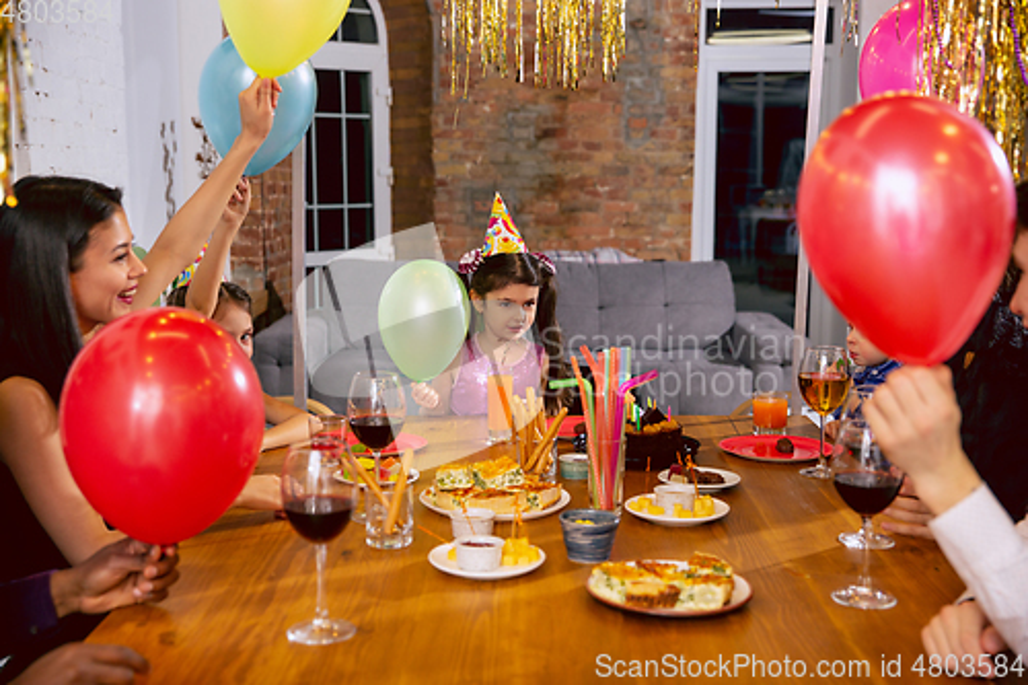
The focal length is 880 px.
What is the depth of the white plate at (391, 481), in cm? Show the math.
Opposite edges: (333, 477), (418, 480)
Actual size ≈ 14.6 cm
Size in the image = √((418 - 333)² + (480 - 477)²) = 85 px
Distance from the camera = focal length · actual size / size in the image = 880 · 14.6 / 85 = 151.2 cm
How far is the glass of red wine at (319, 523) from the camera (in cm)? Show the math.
Opposite edges: (319, 440), (319, 644)
Actual size ≈ 22.6 cm
Size in the image = 644 - 440 = 204 px
Distance from the camera = focal length · actual size / size in the image = 880 · 22.6 / 204 = 97.5 cm
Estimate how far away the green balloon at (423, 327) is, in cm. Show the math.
Opposite edges: (423, 258), (423, 381)
Actual size ≈ 31.0 cm
Size in the image = 381 - 258 = 123 px
Distance from the camera = focal length · actual size / size in the image = 880 · 31.0 / 123 = 221.8 cm
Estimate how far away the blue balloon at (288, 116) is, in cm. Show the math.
Opposite edges: (226, 37), (257, 175)
Actual size ≈ 32.8 cm
Size in the image = √((257 - 226)² + (175 - 37)²) = 141 px
Distance from the camera = focal length · actual size / size in the image = 880 · 32.8 / 141 = 204.7 cm
